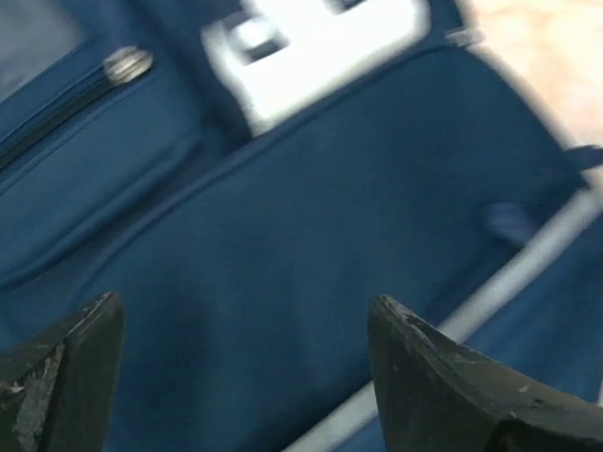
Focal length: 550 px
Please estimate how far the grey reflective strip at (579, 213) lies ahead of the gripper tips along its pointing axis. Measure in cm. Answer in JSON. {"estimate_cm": 9}
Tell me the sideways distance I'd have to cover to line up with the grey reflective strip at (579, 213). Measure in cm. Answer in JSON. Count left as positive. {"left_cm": -16}
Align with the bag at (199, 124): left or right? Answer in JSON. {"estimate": "left"}
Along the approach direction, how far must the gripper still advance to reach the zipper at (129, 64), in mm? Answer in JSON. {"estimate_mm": 119}
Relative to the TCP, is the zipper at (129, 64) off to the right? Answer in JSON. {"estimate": false}
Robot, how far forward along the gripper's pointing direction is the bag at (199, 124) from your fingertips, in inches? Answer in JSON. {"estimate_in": 4}
